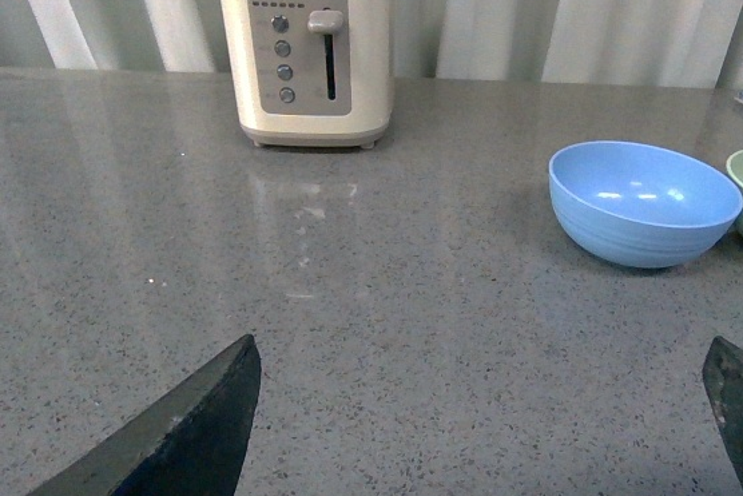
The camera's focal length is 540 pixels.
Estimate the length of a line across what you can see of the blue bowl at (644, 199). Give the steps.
Physical size ≈ 12.0 cm
Edge pixels: (549, 191), (734, 222)
Size in pixels = √((734 - 549)² + (222 - 191)²) = 188 px
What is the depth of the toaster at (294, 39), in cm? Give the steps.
Physical size ≈ 14.6 cm
Edge pixels: (227, 40), (390, 38)
Size in pixels = √((390 - 227)² + (40 - 38)²) = 163 px
Distance from the camera = focal length × physical size / size in pixels = 540 × 14.6 / 163 = 48.4 cm
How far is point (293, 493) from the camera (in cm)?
23.2
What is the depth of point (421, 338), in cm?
31.8
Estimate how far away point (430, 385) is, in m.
0.287
